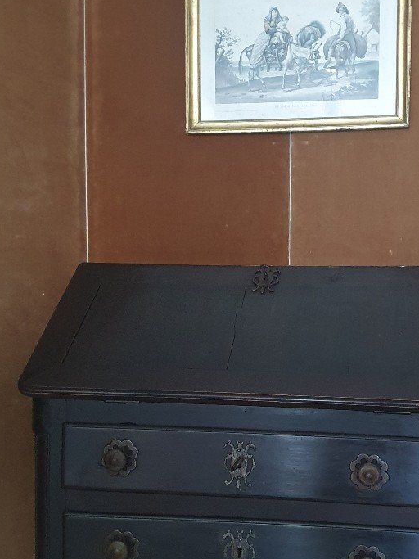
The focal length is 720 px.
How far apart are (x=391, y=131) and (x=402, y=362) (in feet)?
3.87

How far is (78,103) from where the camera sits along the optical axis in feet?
9.73

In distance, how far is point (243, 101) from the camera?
9.20 feet

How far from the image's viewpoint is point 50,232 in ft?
9.42

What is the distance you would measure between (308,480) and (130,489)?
0.47 metres

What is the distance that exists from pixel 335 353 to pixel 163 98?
1.45 meters

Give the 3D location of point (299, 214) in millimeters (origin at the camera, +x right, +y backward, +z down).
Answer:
(348, -2771, -251)

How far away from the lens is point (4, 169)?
109 inches

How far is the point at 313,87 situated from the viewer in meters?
2.74

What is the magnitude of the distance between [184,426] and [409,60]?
5.40 feet

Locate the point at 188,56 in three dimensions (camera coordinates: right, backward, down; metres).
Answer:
(-0.07, -2.83, -0.85)

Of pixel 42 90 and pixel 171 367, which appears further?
pixel 42 90

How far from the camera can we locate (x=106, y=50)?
9.68 ft

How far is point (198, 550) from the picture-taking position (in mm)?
1834

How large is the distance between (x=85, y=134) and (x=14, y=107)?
29 cm

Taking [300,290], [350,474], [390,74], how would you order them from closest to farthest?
[350,474] < [300,290] < [390,74]

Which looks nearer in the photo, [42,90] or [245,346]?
[245,346]

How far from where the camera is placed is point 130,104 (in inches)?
115

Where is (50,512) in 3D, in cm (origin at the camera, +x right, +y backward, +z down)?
(-43, -192, 63)

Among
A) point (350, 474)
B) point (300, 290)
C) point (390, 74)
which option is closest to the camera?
point (350, 474)

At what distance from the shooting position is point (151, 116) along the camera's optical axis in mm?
2902

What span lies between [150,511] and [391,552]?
632 mm

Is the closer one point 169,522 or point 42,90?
point 169,522
